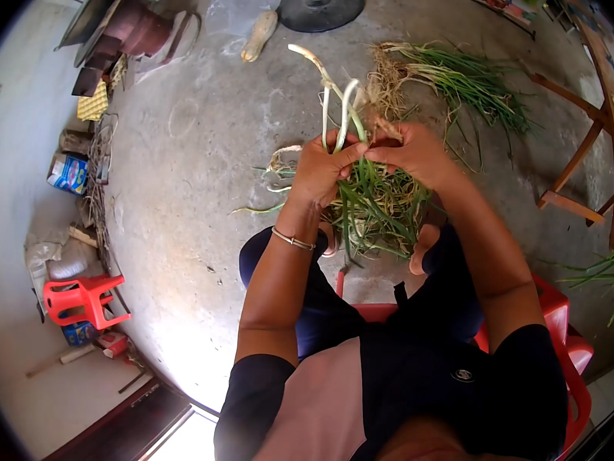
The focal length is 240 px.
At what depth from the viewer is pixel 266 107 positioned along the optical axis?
2.768ft

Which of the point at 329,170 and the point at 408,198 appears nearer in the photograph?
the point at 329,170

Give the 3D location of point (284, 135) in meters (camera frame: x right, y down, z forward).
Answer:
(-0.084, -0.352, 0.824)

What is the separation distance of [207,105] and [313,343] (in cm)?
105.9

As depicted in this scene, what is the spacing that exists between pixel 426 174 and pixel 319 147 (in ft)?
0.47

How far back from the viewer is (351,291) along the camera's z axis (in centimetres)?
84.1

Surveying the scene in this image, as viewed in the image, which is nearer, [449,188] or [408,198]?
[449,188]

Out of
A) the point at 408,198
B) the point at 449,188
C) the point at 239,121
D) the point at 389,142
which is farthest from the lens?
the point at 239,121

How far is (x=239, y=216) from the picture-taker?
92.9cm

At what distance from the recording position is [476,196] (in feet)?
0.78

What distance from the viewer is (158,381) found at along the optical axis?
140.9cm

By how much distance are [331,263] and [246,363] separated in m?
0.60

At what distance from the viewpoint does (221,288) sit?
3.327ft

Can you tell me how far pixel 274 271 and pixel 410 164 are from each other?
0.738 ft

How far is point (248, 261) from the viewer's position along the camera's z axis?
0.40 metres

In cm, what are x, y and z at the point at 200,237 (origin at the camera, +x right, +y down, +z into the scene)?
(-49.0, 3.3, 101.2)

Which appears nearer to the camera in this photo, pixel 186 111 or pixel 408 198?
pixel 408 198

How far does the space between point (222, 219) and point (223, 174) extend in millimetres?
192

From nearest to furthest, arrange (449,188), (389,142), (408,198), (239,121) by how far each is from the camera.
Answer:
(449,188), (389,142), (408,198), (239,121)

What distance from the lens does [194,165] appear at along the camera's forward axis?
3.202ft

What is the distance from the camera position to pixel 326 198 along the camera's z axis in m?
0.32

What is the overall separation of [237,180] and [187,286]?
0.61 metres

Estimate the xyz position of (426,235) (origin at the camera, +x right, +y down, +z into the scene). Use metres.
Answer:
(0.372, 0.017, 0.672)
